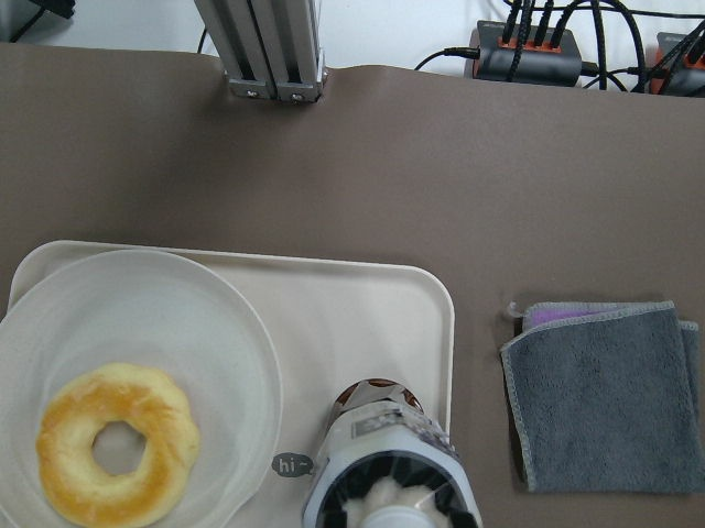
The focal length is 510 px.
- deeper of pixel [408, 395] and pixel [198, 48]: Pixel [198, 48].
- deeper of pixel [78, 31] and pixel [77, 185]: Pixel [78, 31].
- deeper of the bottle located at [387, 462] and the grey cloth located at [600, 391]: The grey cloth.
